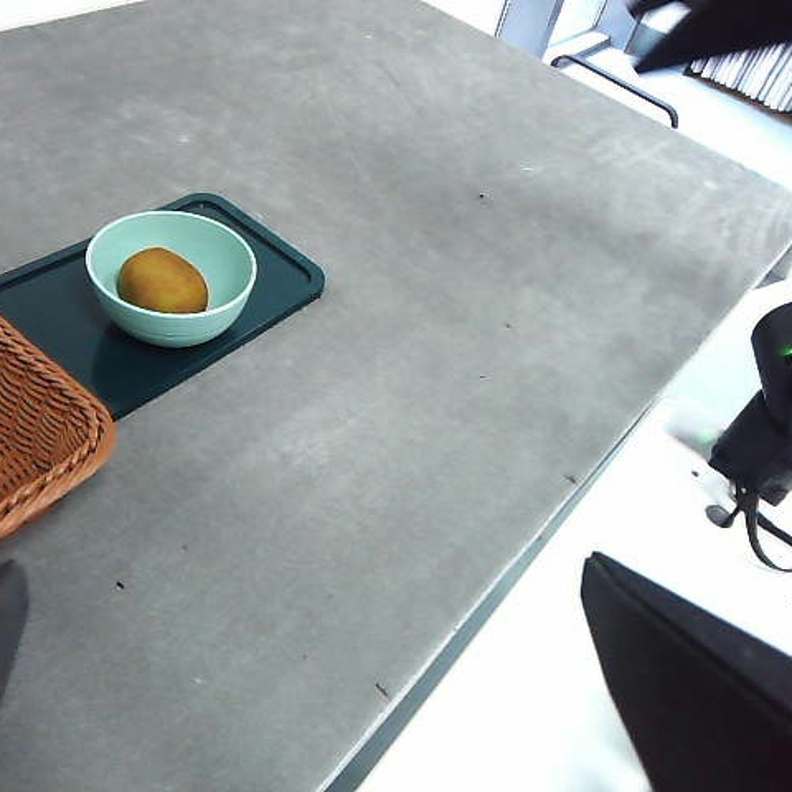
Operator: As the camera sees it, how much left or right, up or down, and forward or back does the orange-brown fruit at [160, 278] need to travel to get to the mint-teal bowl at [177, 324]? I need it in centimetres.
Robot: right 1.5 cm, then down 3.5 cm, then back 1.6 cm
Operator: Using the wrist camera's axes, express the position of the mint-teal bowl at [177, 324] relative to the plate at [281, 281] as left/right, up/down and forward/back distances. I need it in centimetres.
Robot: left 6.8 cm, then down 4.7 cm, then back 10.8 cm
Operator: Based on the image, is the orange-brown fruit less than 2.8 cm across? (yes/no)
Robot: no
